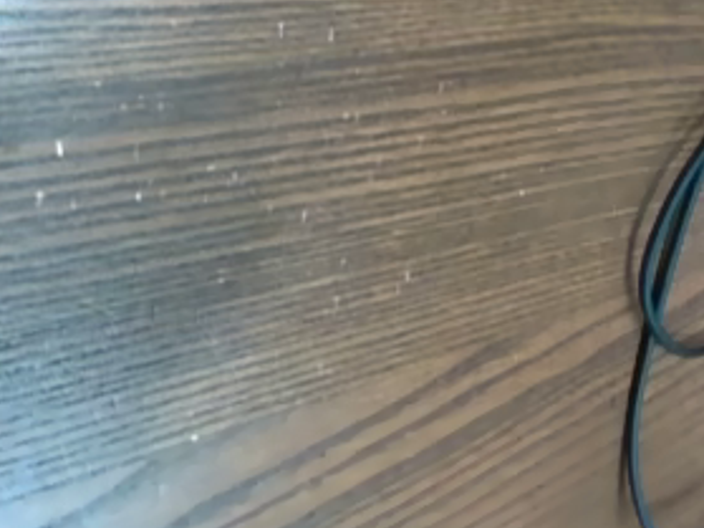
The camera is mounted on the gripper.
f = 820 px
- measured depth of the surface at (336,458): 23.3 cm
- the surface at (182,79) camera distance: 17.1 cm
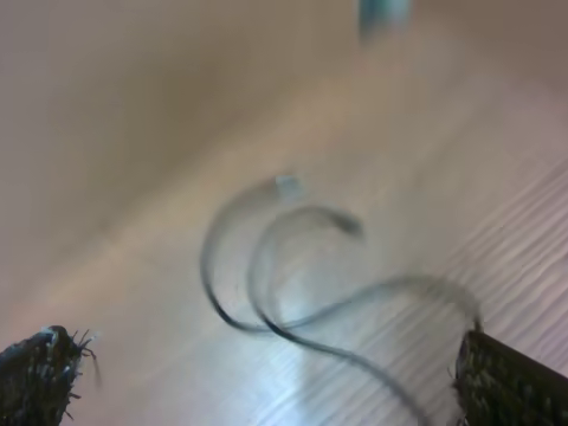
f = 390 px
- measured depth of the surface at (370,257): 34.7 cm
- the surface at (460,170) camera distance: 35.9 cm
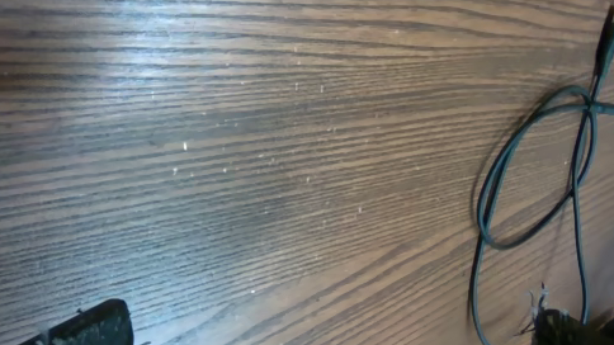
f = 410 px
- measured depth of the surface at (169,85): 15.9 cm
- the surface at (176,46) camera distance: 15.6 cm
